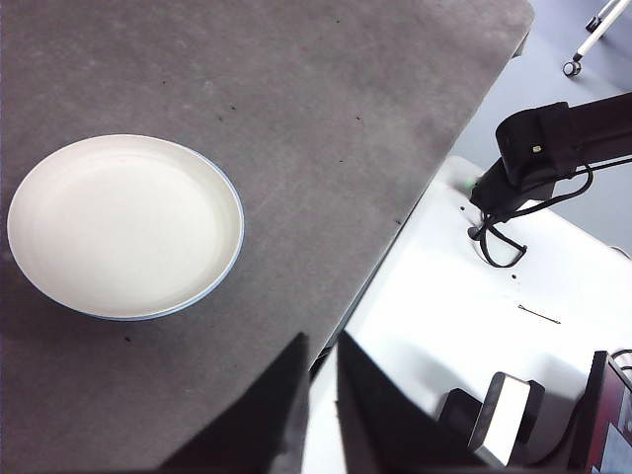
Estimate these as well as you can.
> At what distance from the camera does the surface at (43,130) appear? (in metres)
0.48 metres
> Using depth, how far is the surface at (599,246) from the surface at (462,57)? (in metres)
0.36 metres
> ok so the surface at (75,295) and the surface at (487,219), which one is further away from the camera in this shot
The surface at (487,219)
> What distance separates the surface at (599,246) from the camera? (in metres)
0.61 metres
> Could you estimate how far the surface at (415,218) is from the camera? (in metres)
0.55 metres
